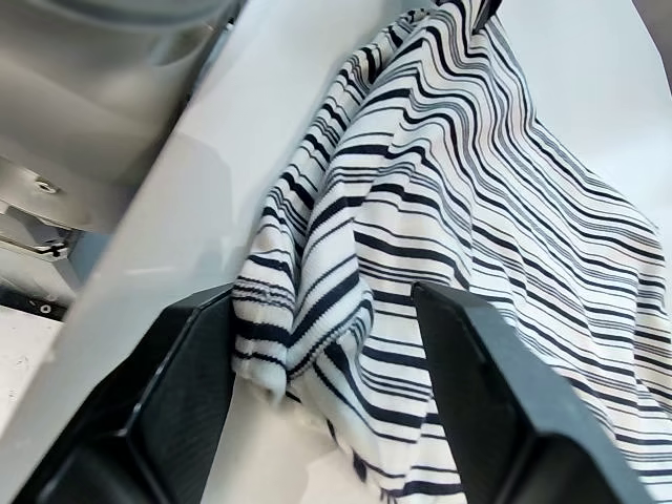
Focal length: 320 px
### The surface at column 295, row 162 vs the surface at column 46, row 23: how much deeper into the scene is the first? Measure in cm.
4.4cm

### Kindly provide the distance between the surface at column 177, row 270 and the surface at column 411, row 369. Measure in cm.
7.9cm

### For my depth test, please say which of the surface at column 249, row 38 and the surface at column 177, row 270 is the farther object.
the surface at column 249, row 38

### Estimate the distance between the camera and the surface at column 411, row 369. Measure in cm.
10.7cm

### Say which is nearer to the lens: the surface at column 253, row 32 or the surface at column 352, row 312.
the surface at column 352, row 312

### Using depth, how far is the surface at column 249, row 38 from the surface at column 295, row 162? Measure in cm.
5.3cm

### distance from the surface at column 352, row 312 to the surface at column 46, row 23? Measure in cm.
10.0cm

